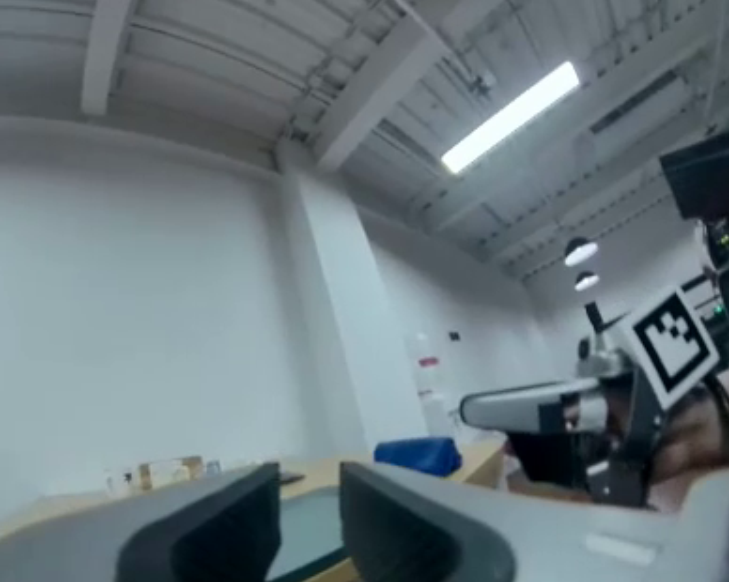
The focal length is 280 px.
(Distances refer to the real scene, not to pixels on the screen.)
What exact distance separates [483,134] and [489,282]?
2.78 meters

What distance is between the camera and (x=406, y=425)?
1401 mm

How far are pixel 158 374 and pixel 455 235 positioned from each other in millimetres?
3988

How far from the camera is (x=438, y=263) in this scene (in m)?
3.25

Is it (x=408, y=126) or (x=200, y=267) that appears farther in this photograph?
(x=408, y=126)

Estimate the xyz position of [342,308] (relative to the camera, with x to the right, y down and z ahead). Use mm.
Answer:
(-112, 94, 1505)

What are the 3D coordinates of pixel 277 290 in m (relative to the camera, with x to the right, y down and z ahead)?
(-0.492, -0.011, 1.558)

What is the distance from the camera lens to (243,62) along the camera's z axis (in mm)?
1474

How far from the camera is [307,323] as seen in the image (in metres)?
1.56

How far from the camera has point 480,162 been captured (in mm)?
3150

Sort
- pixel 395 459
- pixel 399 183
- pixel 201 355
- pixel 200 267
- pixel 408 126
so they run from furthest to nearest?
1. pixel 399 183
2. pixel 408 126
3. pixel 200 267
4. pixel 201 355
5. pixel 395 459

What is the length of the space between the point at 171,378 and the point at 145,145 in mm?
1436

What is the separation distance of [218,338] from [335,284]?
0.69 metres

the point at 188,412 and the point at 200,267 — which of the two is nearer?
the point at 188,412

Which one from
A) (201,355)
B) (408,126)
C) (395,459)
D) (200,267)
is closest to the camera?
(395,459)

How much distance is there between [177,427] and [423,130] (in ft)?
9.29

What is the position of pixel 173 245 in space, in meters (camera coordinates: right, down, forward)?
(-0.951, -0.261, 1.226)

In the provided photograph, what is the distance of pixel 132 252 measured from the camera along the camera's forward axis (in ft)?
3.45

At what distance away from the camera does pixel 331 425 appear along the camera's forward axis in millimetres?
1315

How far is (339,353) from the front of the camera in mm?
1377

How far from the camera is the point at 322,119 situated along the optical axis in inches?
80.86

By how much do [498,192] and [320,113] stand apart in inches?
99.56

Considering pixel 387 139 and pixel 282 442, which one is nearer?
pixel 282 442
